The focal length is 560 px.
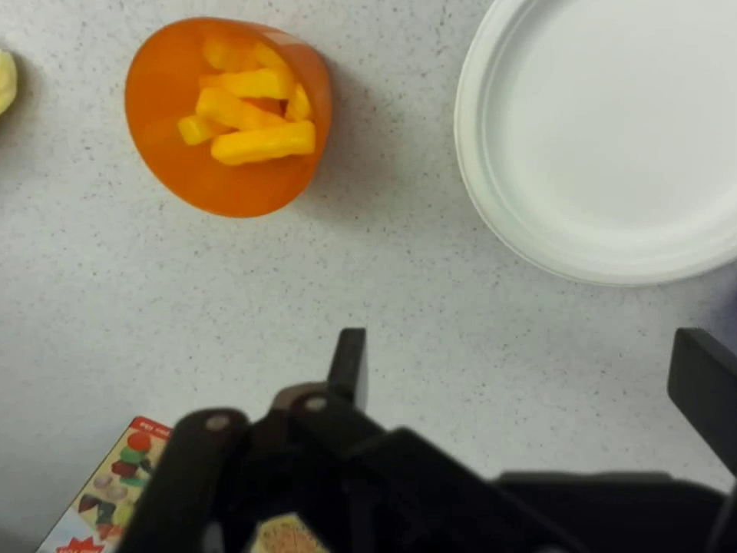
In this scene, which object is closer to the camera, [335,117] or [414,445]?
[414,445]

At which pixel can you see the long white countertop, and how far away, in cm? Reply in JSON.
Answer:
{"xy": [411, 285], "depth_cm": 33.7}

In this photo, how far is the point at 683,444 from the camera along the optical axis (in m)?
0.362

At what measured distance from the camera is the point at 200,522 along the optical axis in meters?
0.086

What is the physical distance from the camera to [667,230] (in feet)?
0.958

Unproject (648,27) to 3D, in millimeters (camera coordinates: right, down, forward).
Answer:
(126, -112, 247)

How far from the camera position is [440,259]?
32.4 centimetres

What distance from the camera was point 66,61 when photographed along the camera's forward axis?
305 millimetres

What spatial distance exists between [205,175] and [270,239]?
8.7 cm

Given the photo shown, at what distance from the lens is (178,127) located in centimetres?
25.0

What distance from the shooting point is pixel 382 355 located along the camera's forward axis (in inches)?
14.42

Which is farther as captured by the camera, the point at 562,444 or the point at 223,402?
the point at 223,402

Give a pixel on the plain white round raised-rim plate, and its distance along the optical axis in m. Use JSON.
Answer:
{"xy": [656, 130], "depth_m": 0.268}

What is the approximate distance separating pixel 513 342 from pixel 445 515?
0.909 ft

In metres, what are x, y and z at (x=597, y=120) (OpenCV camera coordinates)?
(0.113, -0.077, 0.270)

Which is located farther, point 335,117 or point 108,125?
point 108,125

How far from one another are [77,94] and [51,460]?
0.313 meters

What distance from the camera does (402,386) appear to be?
377 mm

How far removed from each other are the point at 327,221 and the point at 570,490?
9.81 inches
